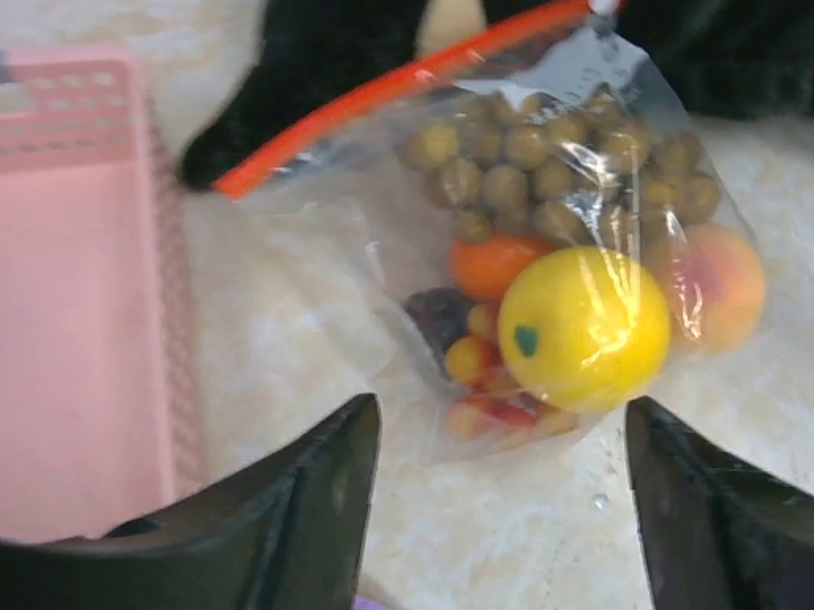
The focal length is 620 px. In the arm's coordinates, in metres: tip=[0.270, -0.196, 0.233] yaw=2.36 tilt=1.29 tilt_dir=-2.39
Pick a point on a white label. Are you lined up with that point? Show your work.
White label: at (584, 62)
Spot straight below the gripper: (460, 522)
Gap right in the image ~ 0.050 m
Gap up in the image ~ 0.209 m
Image right, in the arm's axes = (cos(yaw), sin(yaw)) = (cos(2.36), sin(2.36)) = (-0.710, 0.704)
Image up, in the arm's axes = (-sin(yaw), cos(yaw)) = (-0.704, -0.710)
Move = gap right * image right + gap up * image up = 0.050 * (-0.710, 0.704) + 0.209 * (-0.704, -0.710) = (-0.183, -0.113) m
Goal = tip + move = (0.270, -0.196) + (-0.183, -0.113) = (0.087, -0.309) m
Distance to move = sqrt((-0.183)**2 + (-0.113)**2) = 0.215 m
Lined up (within 0.02 m)? 0.215 >= 0.02, so no
